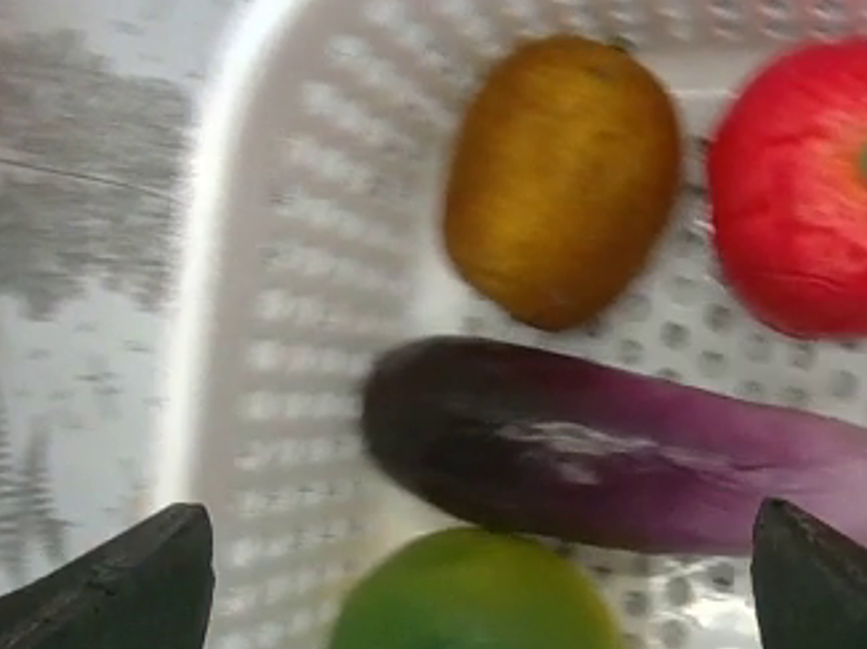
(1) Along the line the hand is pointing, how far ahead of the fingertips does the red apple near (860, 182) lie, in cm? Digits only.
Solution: 7.4
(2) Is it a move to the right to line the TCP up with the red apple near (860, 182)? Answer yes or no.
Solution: yes
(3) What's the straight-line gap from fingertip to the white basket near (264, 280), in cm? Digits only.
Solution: 10.4
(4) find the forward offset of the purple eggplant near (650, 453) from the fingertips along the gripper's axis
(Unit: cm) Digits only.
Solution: 6.0
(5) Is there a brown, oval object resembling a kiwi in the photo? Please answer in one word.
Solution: Yes
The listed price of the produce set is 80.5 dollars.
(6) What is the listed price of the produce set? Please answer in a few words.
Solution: 80.5 dollars
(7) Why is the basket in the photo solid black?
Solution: It is white, not black.
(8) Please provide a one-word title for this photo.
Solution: Produce
